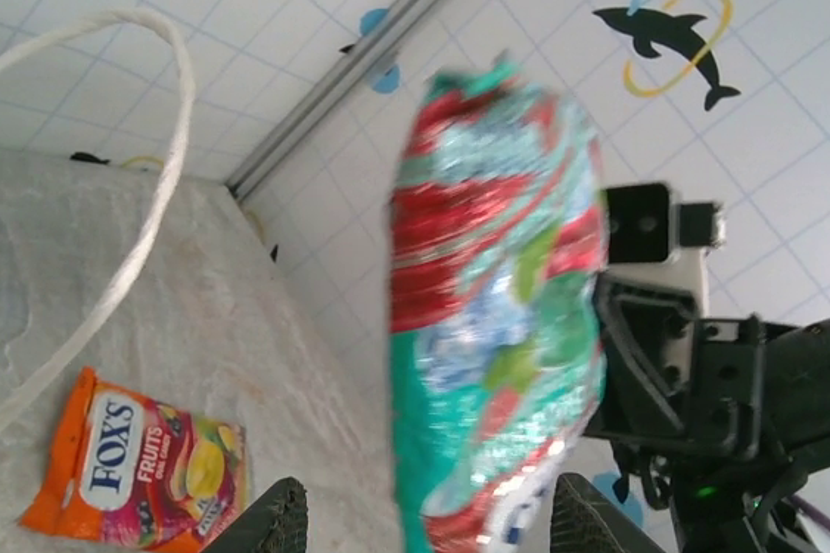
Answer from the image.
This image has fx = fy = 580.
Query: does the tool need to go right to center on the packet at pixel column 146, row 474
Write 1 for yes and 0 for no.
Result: 0
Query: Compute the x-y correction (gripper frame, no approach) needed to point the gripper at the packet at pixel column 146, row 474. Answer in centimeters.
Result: 21.0 cm left; 23.9 cm down
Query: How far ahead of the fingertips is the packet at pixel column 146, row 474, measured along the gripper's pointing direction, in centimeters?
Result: 25.6 cm
